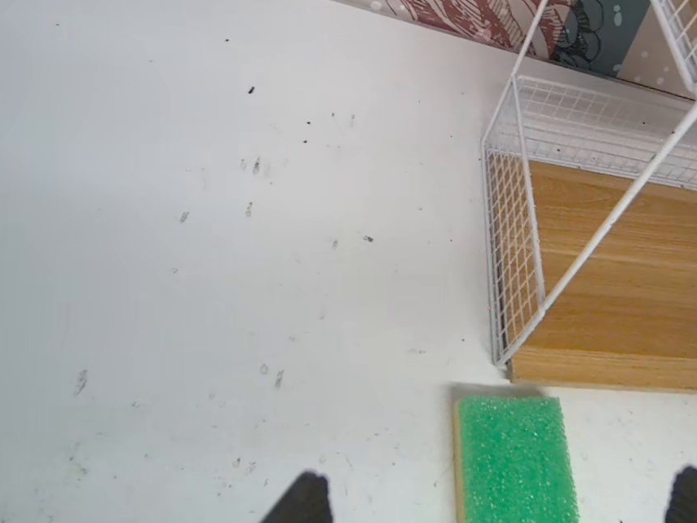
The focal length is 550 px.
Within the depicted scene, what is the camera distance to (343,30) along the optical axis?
1.741ft

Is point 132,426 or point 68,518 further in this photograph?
point 132,426

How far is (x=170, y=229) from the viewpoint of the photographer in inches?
15.92

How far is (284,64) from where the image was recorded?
0.497m

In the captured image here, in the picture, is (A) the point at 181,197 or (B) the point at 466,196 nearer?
(A) the point at 181,197

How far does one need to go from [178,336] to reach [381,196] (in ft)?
0.535

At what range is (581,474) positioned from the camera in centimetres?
34.5

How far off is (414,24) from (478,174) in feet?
0.735

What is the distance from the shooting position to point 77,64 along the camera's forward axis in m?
0.467

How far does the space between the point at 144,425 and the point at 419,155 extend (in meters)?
0.258

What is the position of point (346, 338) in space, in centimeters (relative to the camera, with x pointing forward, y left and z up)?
(37.8, -0.3, -4.4)

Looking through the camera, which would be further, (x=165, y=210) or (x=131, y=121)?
(x=131, y=121)

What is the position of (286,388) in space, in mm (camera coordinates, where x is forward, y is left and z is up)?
(359, 31, -67)

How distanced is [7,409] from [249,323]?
11.6 cm

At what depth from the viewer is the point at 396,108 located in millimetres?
487

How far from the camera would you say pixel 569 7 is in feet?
1.785

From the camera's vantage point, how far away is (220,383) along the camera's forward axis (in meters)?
0.357

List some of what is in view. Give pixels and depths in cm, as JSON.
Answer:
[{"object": "bottom board", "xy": [664, 277], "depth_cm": 41.1}]
